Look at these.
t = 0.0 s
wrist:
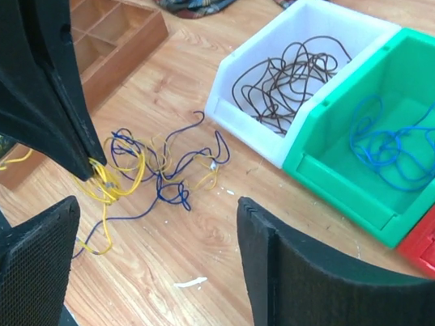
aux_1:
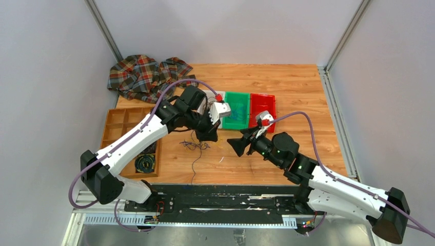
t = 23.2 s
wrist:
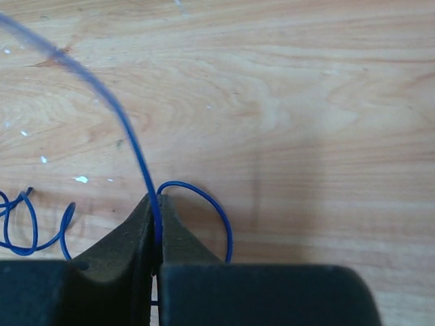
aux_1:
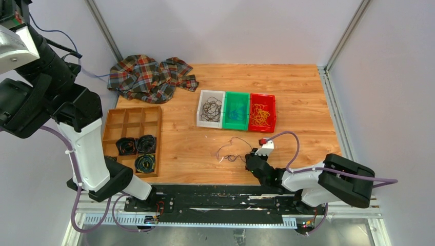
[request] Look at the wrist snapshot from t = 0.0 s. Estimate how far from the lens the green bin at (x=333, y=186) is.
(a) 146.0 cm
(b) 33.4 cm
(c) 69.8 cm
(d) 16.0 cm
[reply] b
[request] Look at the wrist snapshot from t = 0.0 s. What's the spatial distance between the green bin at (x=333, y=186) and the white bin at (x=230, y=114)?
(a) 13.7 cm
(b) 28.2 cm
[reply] a
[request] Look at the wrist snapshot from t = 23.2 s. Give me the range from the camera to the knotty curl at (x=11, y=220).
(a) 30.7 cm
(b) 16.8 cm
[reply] b
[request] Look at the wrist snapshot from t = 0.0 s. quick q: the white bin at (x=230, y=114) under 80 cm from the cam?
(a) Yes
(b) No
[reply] a
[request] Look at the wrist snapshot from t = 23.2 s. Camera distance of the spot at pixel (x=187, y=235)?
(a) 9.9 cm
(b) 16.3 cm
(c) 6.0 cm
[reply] a
